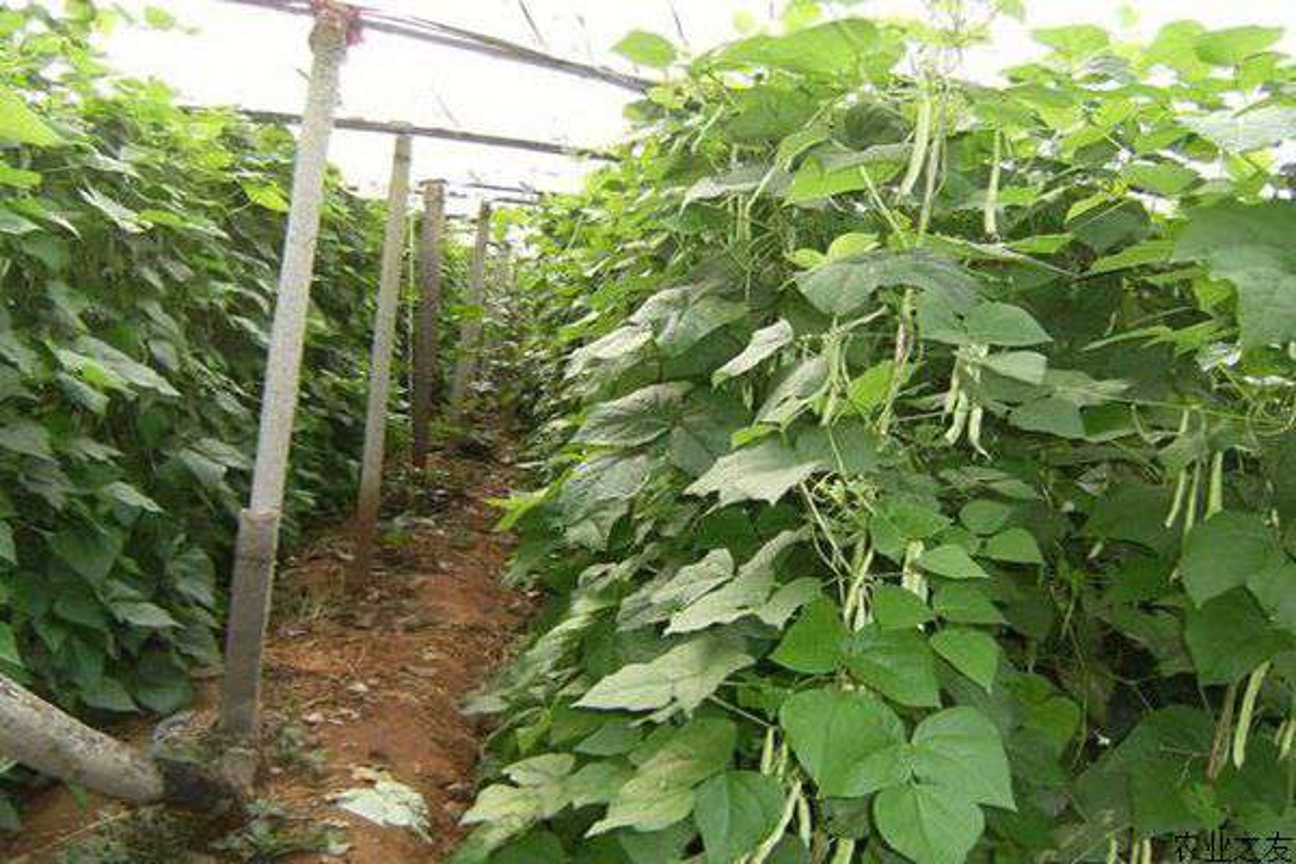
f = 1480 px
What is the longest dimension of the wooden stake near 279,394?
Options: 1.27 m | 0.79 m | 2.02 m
2.02 m

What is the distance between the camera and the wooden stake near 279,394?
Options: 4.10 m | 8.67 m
4.10 m

